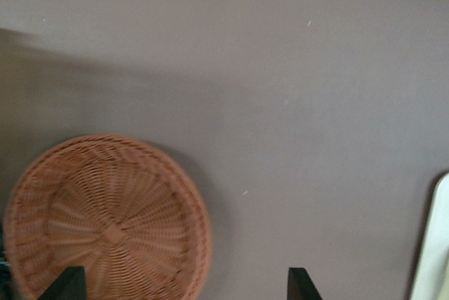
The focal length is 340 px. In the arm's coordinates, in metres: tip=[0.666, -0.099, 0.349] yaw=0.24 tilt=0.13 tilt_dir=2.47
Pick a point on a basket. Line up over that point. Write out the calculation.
Basket: at (104, 204)
Spot straight below the gripper: (224, 183)
Gap right in the image ≈ -0.177 m
Gap up in the image ≈ -0.030 m
Image right, in the arm's axes = (cos(yaw), sin(yaw)) = (cos(0.24), sin(0.24)) = (0.971, 0.238)
Image up, in the arm's axes = (-sin(yaw), cos(yaw)) = (-0.238, 0.971)
Move = gap right · image right + gap up · image up = -0.177 · (0.971, 0.238) + (-0.030) · (-0.238, 0.971) = (-0.165, -0.071) m
Target = tip + move = (0.666, -0.099) + (-0.165, -0.071) = (0.501, -0.170) m
Length of the move = √((-0.165)² + (-0.071)²) = 0.180 m
Lined up before moving (within 0.02 m)? 0.180 ≥ 0.02, so no
